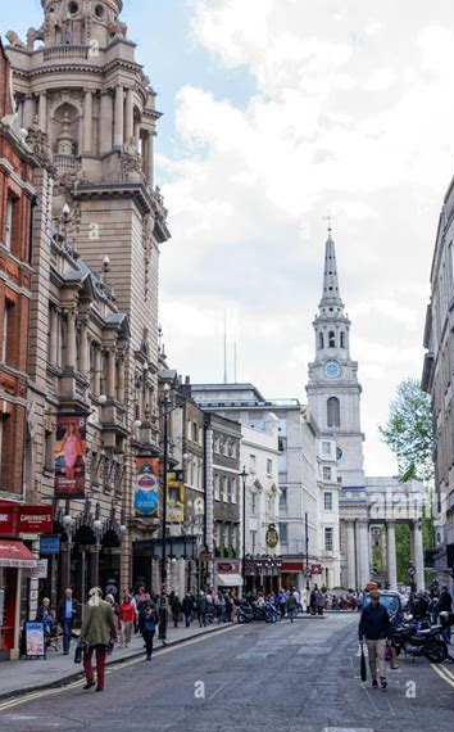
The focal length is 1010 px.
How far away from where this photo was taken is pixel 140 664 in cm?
2728

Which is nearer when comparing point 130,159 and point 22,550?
point 22,550

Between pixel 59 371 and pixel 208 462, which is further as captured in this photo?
pixel 208 462

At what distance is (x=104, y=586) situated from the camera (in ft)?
154

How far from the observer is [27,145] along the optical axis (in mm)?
32058

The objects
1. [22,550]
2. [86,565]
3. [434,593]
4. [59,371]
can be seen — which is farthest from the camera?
[434,593]

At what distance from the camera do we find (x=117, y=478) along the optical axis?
152ft

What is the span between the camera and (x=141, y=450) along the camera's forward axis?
5070 cm

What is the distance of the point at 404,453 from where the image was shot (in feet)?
238

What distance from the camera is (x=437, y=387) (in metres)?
67.2

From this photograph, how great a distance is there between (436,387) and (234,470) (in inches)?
717

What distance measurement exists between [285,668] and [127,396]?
2374 cm

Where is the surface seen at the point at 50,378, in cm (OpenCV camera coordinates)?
(-627, 43, 3588)

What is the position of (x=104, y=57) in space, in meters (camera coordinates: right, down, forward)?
(-6.70, -16.88, 55.12)

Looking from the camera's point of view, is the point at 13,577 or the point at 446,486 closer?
the point at 13,577

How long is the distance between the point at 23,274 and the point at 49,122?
1038 inches

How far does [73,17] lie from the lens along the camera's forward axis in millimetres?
56886

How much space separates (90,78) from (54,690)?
40694mm

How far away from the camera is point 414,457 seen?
239ft

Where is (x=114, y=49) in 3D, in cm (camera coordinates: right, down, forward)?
(-603, -1700, 5417)

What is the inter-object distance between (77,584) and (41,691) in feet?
73.8

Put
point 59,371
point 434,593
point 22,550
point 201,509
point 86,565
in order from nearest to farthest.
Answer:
1. point 22,550
2. point 59,371
3. point 86,565
4. point 434,593
5. point 201,509

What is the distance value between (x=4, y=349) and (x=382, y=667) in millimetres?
15381
